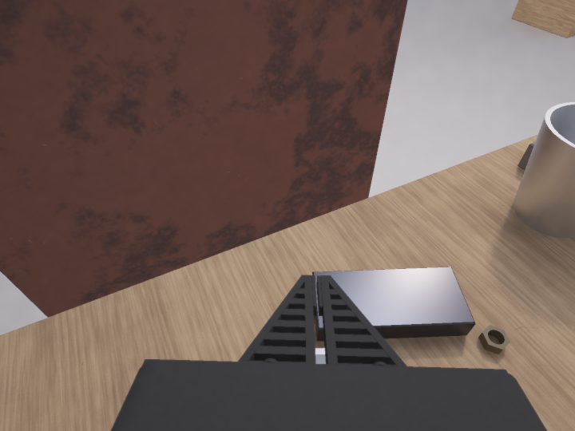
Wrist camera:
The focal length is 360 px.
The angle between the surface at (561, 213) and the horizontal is 82°.
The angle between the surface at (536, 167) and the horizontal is 82°.
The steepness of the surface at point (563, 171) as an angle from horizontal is 82°.
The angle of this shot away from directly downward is 44°.
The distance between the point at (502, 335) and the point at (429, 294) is 4.5 cm.
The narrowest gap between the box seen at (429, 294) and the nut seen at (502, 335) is 0.7 cm.
